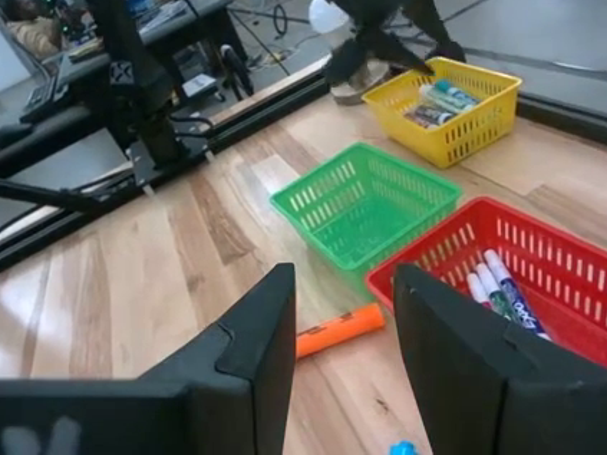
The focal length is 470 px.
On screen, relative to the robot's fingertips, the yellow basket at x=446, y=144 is higher.
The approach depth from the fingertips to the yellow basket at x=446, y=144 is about 35.4 cm.
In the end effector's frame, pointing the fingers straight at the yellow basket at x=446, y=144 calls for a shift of 13.3 cm to the right and 5.5 cm down.
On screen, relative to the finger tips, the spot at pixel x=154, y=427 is lower.
